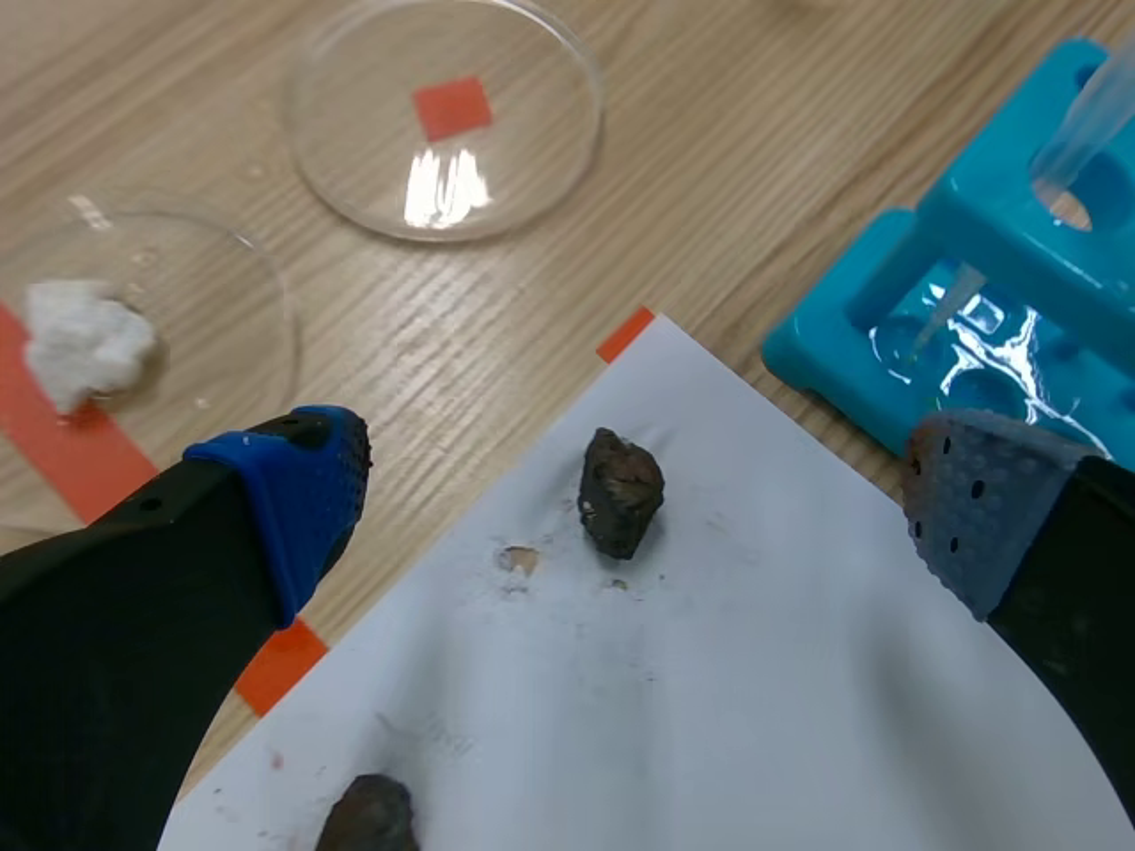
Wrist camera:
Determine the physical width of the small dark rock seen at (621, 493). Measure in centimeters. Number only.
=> 1.8
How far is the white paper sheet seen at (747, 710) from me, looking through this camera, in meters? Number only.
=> 0.154
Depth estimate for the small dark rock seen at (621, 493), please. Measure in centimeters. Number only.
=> 14.9
